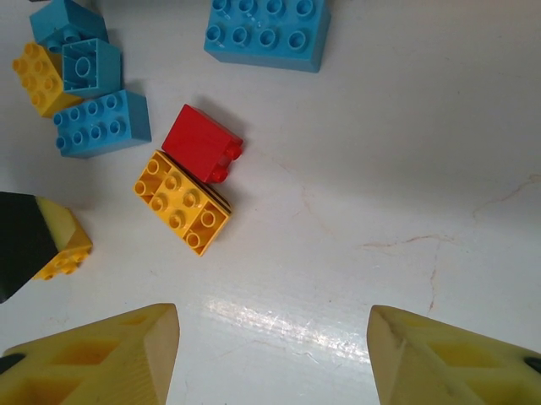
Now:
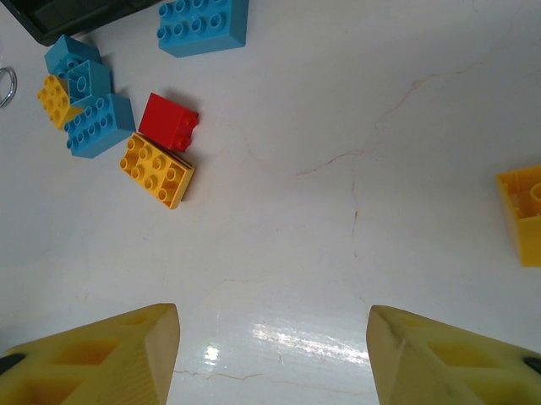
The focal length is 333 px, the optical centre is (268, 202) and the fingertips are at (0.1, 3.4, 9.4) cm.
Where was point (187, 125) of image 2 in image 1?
[231, 156]
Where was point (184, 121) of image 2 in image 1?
[228, 152]
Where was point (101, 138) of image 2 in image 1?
[106, 145]
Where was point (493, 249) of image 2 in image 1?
out of view
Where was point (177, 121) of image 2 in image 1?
[220, 151]
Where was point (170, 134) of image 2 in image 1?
[208, 165]
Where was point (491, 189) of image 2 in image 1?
out of view
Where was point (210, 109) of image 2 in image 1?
[260, 139]
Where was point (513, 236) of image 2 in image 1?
out of view
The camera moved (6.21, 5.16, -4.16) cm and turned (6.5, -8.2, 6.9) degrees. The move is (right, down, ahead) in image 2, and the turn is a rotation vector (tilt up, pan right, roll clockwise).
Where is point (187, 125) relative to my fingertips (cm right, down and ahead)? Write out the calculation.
Same point in image 1: (231, 156)
Lens distortion: small
With the camera's turn undone = (231, 156) rotated by (-6.5, 8.2, -6.9) degrees = (276, 196)
Disparity in x = 276 - 187 = 89 px
Pixels from centre = 276 - 268 = 8 px
Depth = (focal length * move right - pixels from centre * move ahead) / disparity = (333 * 6.21 - 8 * (-4.16)) / 89 = (2067.93 - (-33.28)) / 89 = 2101.21 / 89 = 23.6 cm
Right of the camera = (x - centre x) * depth / focal length = (187 - 268) * 23.6 / 333 = -5.7 cm
Down from the camera = (y - centre y) * depth / focal length = (125 - 202) * 23.6 / 333 = -5.5 cm
Offset = (right, down, depth) - fingertips = (-5.7, -5.5, 23.6) - (0.1, 3.4, 9.4) = (-5.8, -8.9, 14.2) cm
Between the fingers? no
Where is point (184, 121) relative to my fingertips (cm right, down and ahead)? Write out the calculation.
Same point in image 1: (228, 152)
Lens distortion: small
With the camera's turn undone = (228, 152) rotated by (-6.5, 8.2, -6.9) degrees = (273, 193)
Disparity in x = 273 - 184 = 89 px
Pixels from centre = 273 - 268 = 5 px
Depth = (focal length * move right - pixels from centre * move ahead) / disparity = (333 * 6.21 - 5 * (-4.16)) / 89 = (2067.93 - (-20.8)) / 89 = 2088.73 / 89 = 23.5 cm
Right of the camera = (x - centre x) * depth / focal length = (184 - 268) * 23.5 / 333 = -5.9 cm
Down from the camera = (y - centre y) * depth / focal length = (121 - 202) * 23.5 / 333 = -5.7 cm
Offset = (right, down, depth) - fingertips = (-5.9, -5.7, 23.5) - (0.1, 3.4, 9.4) = (-6.0, -9.1, 14.1) cm
Between the fingers? no
